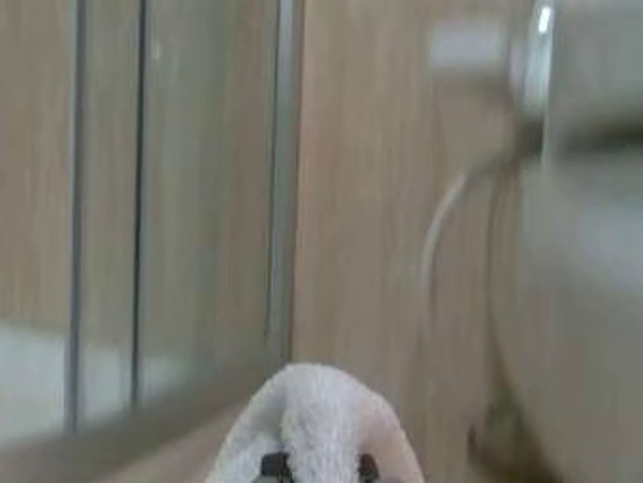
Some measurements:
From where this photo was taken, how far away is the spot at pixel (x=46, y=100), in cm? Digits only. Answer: 104.1
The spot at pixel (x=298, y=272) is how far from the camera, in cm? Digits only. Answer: 90.6
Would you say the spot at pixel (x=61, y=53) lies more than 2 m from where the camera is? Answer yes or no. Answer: No.
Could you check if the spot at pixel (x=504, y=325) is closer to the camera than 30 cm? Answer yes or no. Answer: No.
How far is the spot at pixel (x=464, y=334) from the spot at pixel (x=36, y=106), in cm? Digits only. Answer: 78.3
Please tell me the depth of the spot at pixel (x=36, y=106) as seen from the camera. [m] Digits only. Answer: 1.051
